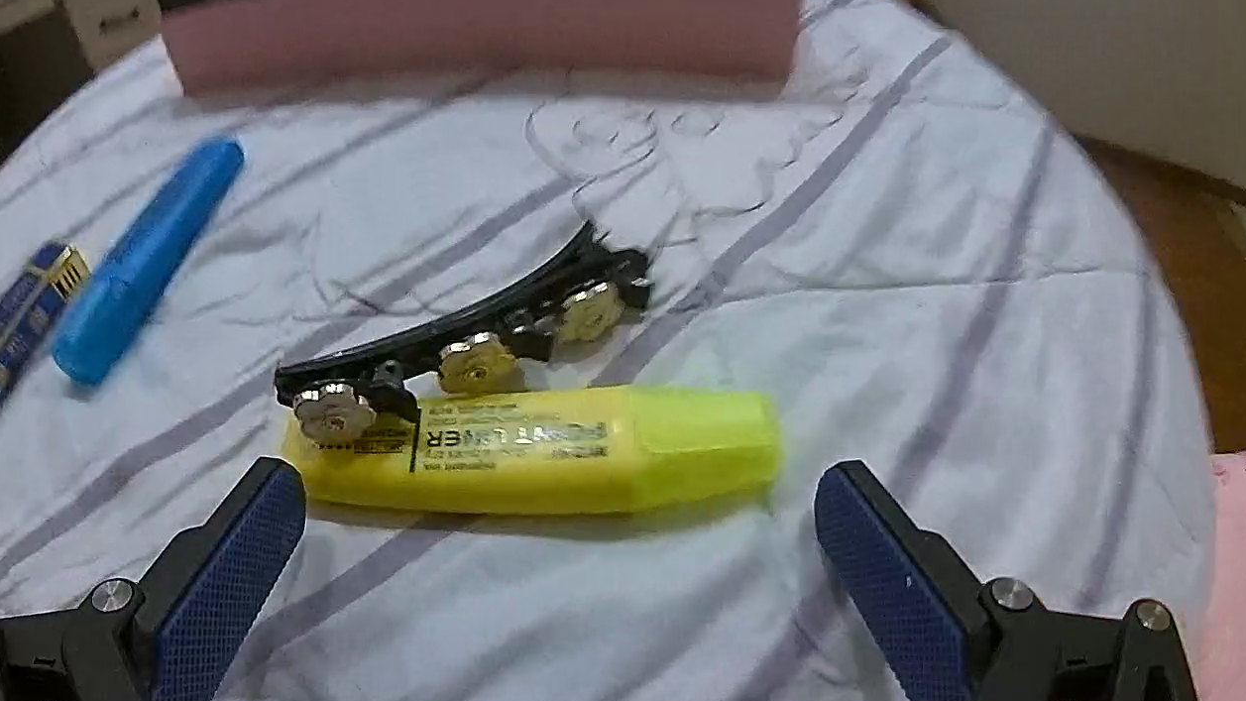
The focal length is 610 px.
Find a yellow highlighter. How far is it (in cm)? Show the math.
Pixel: (593, 447)
Opposite edges: (529, 393), (532, 514)
Span in pixels = sqrt((532 - 529)^2 + (514 - 393)^2) = 121 px
Real span: about 2.3 cm
Depth = focal length * real span / span in pixels = 610 * 2.3 / 121 = 11.6 cm
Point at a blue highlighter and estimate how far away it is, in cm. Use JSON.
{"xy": [108, 313], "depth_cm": 13.9}
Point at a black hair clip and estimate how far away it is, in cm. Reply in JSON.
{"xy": [576, 295], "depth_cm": 13.5}
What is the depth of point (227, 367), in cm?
13.9
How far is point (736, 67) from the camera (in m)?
0.219
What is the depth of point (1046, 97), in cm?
126.5
